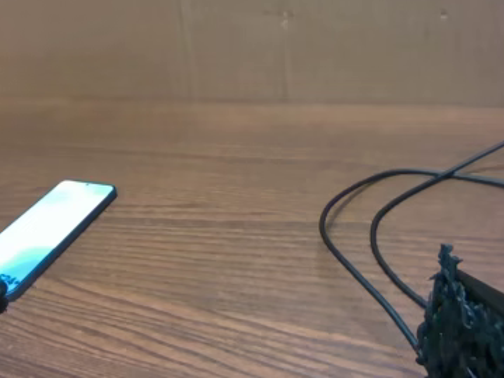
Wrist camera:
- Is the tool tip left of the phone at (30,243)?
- no
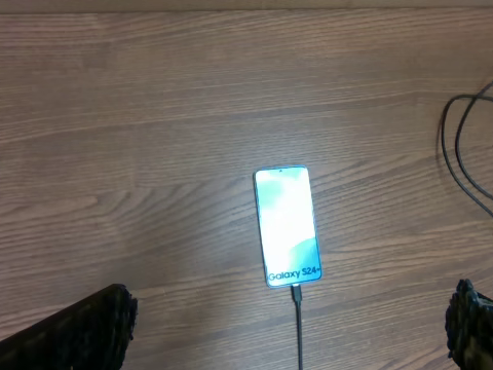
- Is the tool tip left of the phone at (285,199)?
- no
